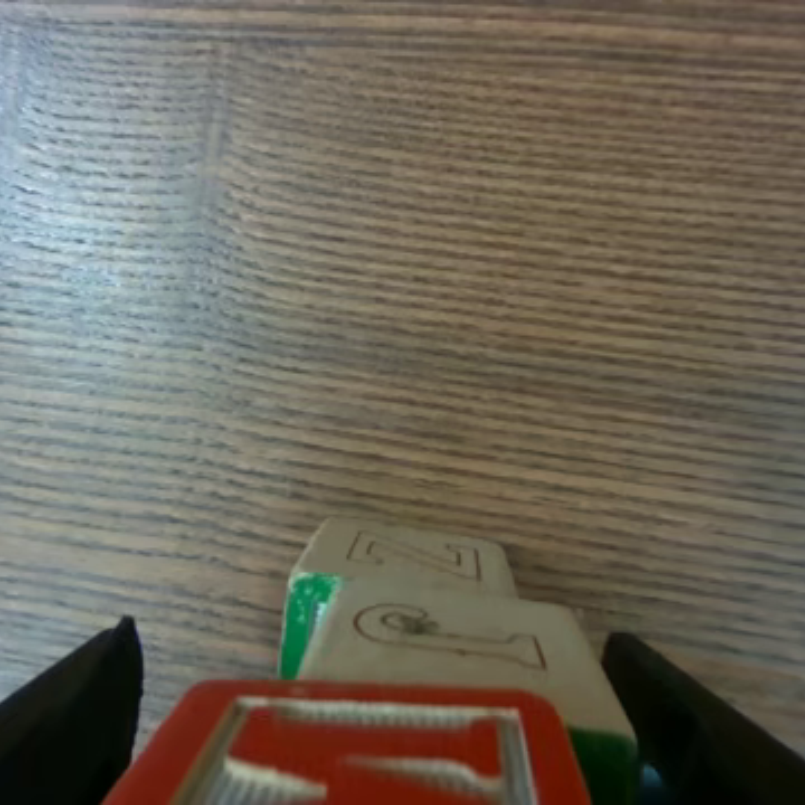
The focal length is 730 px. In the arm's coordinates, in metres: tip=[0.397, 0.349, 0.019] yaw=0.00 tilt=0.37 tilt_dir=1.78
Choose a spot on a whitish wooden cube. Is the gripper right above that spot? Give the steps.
Whitish wooden cube: pixel (358, 548)
Where the gripper would land: (383, 591)
Gap right in the image ≈ -0.003 m
Gap up in the image ≈ 0.011 m
Image right, in the arm's axes = (cos(yaw), sin(yaw)) = (cos(0.00), sin(0.00)) = (1.000, 0.000)
Image up, in the arm's axes = (-sin(yaw), cos(yaw)) = (0.000, 1.000)
Move = gap right · image right + gap up · image up = -0.003 · (1.000, 0.000) + 0.011 · (0.000, 1.000) = (-0.003, 0.011) m
New position = tip + move = (0.397, 0.349) + (-0.003, 0.011) = (0.394, 0.360) m
Distance to move = √((-0.003)² + 0.011²) = 0.011 m
Lined up (within 0.02 m)? 0.011 < 0.02, so yes
